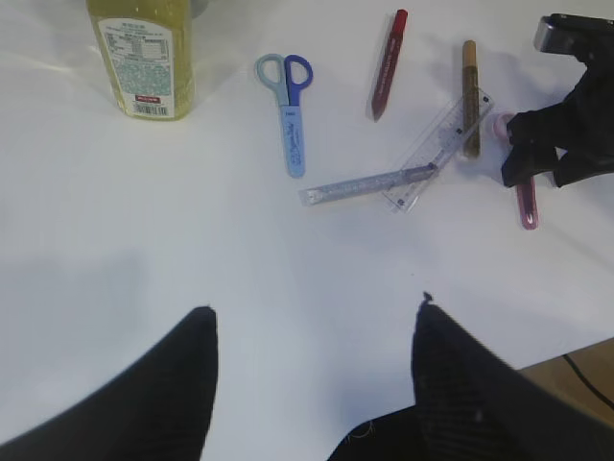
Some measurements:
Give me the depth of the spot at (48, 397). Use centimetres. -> 32.8 centimetres.
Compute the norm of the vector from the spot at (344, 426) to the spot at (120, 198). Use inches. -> 9.9 inches.
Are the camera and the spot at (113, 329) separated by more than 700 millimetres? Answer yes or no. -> No.
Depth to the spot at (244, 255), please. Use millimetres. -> 385 millimetres.
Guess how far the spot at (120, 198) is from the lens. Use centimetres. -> 37.9 centimetres.
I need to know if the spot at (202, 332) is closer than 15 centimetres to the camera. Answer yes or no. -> Yes.
